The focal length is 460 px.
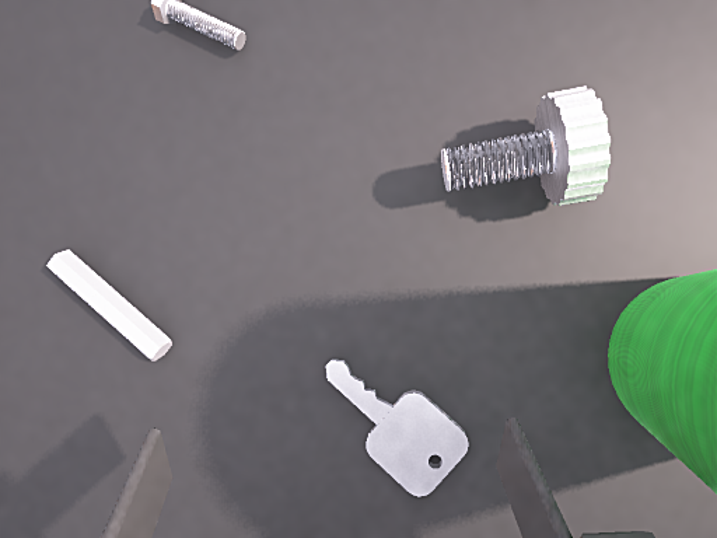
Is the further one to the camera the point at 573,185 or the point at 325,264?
the point at 325,264

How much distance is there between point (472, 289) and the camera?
137 millimetres

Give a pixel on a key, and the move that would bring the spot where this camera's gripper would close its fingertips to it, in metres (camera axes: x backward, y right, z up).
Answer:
[405,432], offset (-0.017, 0.019, -0.002)

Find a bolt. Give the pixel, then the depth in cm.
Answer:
[549, 152], 11.6 cm

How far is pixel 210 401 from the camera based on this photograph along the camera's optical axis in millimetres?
146

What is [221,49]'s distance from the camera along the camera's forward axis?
0.493 feet

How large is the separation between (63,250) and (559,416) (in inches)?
6.51

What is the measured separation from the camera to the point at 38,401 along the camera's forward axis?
15.5cm

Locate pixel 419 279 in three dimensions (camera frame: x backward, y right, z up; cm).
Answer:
(-13.9, 1.8, -0.3)

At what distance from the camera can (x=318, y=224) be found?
0.144 metres

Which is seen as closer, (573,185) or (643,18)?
(573,185)

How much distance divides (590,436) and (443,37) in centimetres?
12.5

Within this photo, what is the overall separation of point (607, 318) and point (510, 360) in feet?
0.097

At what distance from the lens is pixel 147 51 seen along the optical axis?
0.154 metres

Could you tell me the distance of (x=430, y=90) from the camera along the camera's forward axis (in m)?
0.141

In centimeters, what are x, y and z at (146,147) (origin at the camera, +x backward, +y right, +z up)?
(-15.3, -7.0, 4.0)

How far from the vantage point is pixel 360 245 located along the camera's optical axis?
142mm

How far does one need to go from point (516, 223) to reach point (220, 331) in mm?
97
